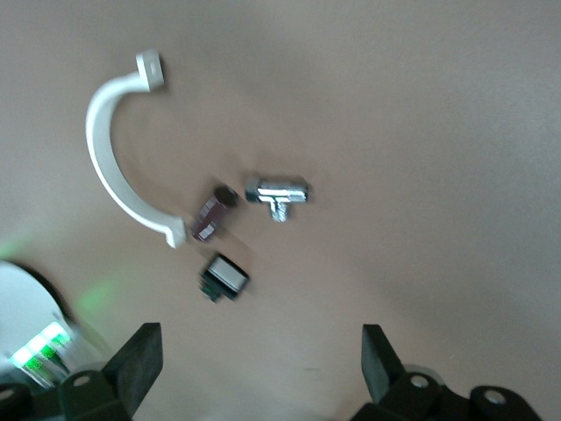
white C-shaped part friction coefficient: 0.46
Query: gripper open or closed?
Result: It's open, with the two black fingers spread well apart.
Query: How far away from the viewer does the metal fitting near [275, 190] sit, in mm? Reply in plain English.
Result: The estimated depth of the metal fitting near [275, 190] from the camera is 315 millimeters.
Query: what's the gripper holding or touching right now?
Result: nothing
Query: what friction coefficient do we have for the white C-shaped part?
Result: 0.46
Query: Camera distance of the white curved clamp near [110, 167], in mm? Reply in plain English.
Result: Judging by eye, the white curved clamp near [110, 167] is 376 millimeters from the camera.
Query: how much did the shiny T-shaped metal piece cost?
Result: Can't tell the price of the metal piece from a photo.
